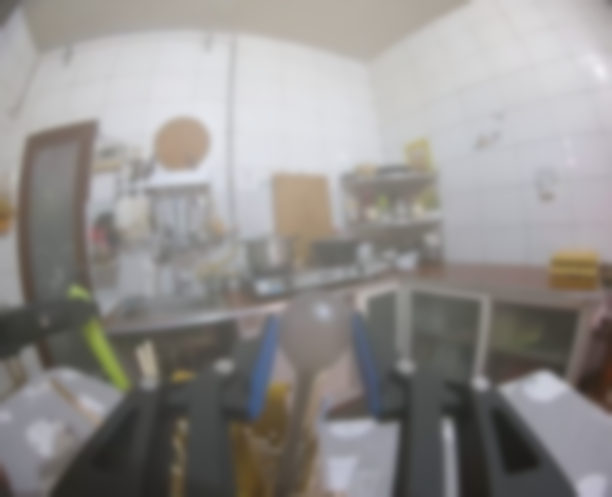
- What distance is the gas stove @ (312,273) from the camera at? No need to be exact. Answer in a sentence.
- The camera sees the gas stove @ (312,273) at a depth of 1210 mm.
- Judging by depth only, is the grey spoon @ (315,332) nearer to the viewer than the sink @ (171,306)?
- Yes.
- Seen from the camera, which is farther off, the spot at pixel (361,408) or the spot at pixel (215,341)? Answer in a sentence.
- As for the spot at pixel (361,408) and the spot at pixel (215,341), the farther away is the spot at pixel (361,408).
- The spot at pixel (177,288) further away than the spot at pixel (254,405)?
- Yes.
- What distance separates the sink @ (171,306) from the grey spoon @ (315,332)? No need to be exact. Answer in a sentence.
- The direct distance between the sink @ (171,306) and the grey spoon @ (315,332) works out to 1169 mm.
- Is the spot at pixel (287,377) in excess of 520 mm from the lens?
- Yes.
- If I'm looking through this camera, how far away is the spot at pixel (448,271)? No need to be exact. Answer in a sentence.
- The distance from the camera to the spot at pixel (448,271) is 1289 mm.
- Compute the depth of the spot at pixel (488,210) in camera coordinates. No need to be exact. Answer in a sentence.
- The spot at pixel (488,210) has a depth from the camera of 1349 mm.
